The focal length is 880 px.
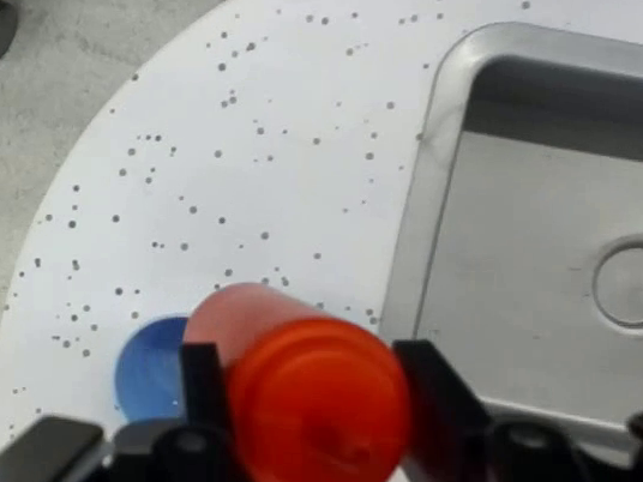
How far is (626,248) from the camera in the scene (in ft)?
1.47

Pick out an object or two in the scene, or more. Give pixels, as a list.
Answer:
- blue cup [148, 374]

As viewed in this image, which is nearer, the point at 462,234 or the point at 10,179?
the point at 462,234

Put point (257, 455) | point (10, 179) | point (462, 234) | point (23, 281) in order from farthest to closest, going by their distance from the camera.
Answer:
point (10, 179)
point (462, 234)
point (23, 281)
point (257, 455)

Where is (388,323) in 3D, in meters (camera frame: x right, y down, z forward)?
(0.026, 0.034, 0.371)

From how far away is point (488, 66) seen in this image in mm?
384

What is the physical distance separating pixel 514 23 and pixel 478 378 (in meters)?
0.17

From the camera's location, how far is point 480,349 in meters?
0.44

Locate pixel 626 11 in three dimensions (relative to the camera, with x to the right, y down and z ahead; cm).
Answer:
(11.7, -8.9, 37.9)

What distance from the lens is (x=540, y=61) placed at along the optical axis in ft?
1.23

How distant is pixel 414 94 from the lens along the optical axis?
37.4 cm

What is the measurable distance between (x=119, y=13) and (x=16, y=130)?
6.33 inches

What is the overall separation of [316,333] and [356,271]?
22.0 centimetres

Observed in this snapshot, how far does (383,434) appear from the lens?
0.501ft

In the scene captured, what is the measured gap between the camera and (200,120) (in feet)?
1.21

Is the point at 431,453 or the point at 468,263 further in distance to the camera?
the point at 468,263

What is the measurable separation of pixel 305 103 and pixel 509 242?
0.13 metres

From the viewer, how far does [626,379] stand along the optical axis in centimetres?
44.9
